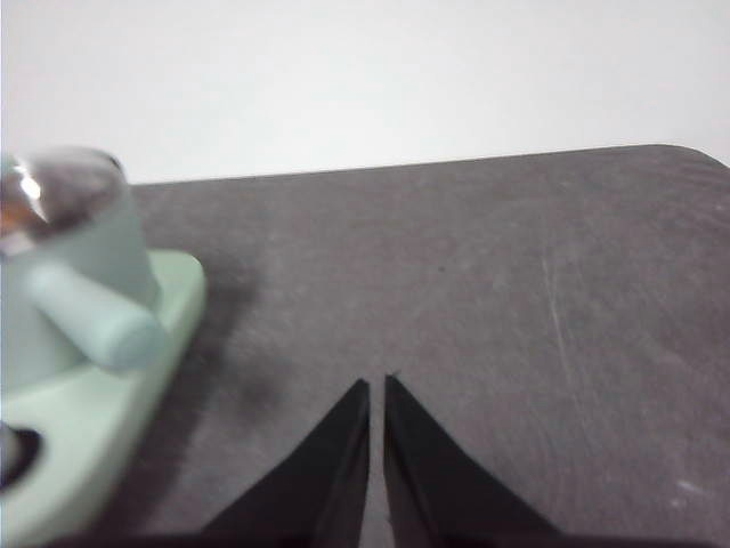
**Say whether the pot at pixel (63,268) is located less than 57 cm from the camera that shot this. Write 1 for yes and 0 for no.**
1

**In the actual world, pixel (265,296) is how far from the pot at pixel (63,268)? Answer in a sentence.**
In the real scene, pixel (265,296) and the pot at pixel (63,268) are separated by 19.9 cm, point to point.

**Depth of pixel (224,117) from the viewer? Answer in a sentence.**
Pixel (224,117) appears at a camera distance of 68.1 cm.

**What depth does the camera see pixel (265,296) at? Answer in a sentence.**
The distance between the lens and pixel (265,296) is 45.3 cm.

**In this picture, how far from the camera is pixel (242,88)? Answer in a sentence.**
Along the camera's viewing axis, pixel (242,88) is 66.5 cm out.

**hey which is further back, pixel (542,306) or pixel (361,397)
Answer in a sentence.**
Of pixel (542,306) and pixel (361,397), the one farther from the camera is pixel (542,306).

